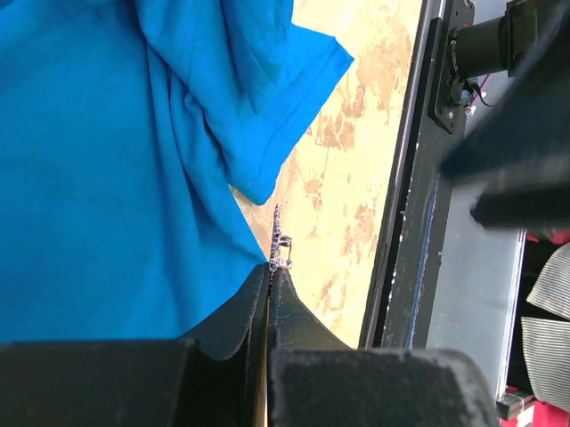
Find which of the spot at [313, 270] and the spot at [103, 100] lies farther from the camera.
[1] the spot at [313, 270] [2] the spot at [103, 100]
Answer:
[1] the spot at [313, 270]
Where along the depth axis is the spot at [344, 276], counting from the camera?
[1] 10.7 cm [2] 33.4 cm [3] 18.9 cm
Answer:
[2] 33.4 cm
From the camera, how far is the spot at [147, 276]?
[1] 19.5 cm [2] 13.4 cm
Answer:
[1] 19.5 cm
